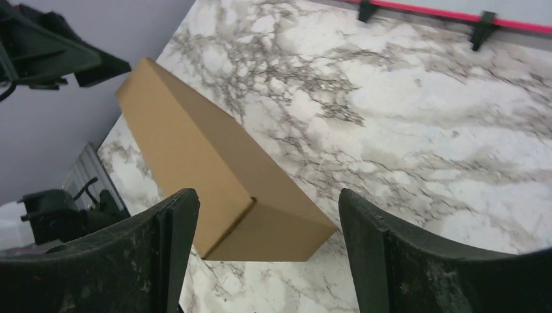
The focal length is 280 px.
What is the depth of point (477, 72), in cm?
31.6
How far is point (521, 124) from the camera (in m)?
0.281
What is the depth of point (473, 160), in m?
0.293
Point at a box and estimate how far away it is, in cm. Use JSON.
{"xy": [261, 222], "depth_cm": 22.0}
